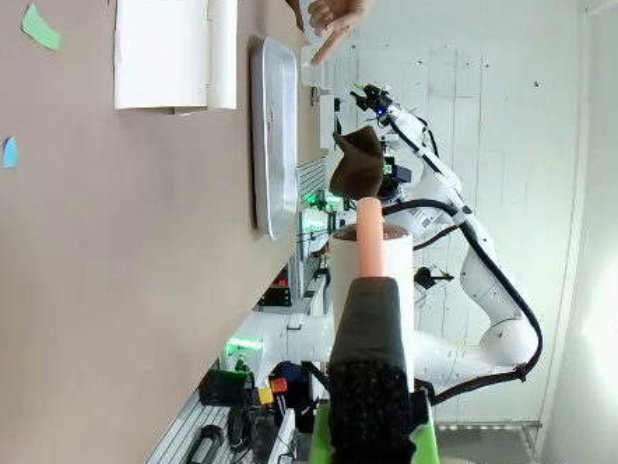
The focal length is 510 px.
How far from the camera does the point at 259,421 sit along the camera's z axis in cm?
133.4

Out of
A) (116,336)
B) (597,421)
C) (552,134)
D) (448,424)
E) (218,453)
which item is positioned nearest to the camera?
(116,336)

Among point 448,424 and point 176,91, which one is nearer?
point 176,91

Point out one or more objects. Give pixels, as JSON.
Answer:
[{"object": "white-roll lint roller", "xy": [369, 262]}]

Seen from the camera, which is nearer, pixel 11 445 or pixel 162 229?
pixel 11 445

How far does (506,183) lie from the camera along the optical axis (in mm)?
3838

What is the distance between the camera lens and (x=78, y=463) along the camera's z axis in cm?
34.3

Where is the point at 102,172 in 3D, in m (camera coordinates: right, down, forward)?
(-0.171, -0.051, 0.396)

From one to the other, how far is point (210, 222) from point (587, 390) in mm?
3579

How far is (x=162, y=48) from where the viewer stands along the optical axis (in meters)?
0.418

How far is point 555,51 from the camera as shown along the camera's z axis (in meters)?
3.542

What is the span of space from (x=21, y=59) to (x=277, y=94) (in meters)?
0.776

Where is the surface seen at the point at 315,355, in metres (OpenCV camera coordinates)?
(0.013, 0.283, 1.140)

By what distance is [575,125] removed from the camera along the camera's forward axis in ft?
11.838

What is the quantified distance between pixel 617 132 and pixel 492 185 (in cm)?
112.2

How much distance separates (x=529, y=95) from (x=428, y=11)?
1.036m

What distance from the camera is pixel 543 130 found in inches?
145.12

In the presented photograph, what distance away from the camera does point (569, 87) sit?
356.7 centimetres
